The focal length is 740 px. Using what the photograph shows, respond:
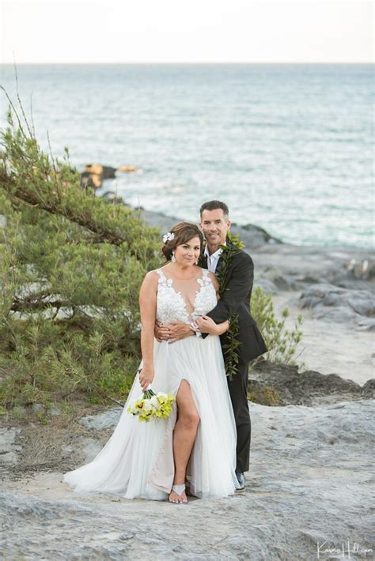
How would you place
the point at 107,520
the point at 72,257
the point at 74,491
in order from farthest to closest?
the point at 72,257 > the point at 74,491 > the point at 107,520

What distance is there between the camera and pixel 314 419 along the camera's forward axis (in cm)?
700

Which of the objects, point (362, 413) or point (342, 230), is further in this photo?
point (342, 230)

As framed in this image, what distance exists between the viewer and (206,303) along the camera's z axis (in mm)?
5590

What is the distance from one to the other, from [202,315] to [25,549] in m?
2.19

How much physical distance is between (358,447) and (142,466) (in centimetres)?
203

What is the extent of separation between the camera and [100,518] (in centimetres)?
444

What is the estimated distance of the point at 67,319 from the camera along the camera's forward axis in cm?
858

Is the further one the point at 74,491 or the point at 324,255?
the point at 324,255

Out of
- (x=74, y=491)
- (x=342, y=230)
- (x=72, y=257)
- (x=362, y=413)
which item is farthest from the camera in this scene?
(x=342, y=230)

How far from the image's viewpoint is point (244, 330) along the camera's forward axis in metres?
5.86

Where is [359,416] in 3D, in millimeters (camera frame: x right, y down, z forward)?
(1591, 1262, 6840)

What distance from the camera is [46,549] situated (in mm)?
4020

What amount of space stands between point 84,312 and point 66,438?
6.43 feet

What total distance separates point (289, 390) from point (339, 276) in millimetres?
10499

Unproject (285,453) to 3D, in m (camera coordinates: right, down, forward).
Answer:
(0.86, 1.50, 6.43)

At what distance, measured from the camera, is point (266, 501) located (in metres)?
4.91

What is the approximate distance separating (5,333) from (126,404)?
2.44 metres

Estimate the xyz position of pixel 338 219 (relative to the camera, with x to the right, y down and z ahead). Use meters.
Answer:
(6.77, -2.76, 33.25)

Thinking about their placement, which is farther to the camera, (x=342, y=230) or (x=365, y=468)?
(x=342, y=230)

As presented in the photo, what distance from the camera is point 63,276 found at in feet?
25.7

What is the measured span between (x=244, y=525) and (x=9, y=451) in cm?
266

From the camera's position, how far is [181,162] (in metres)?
52.5
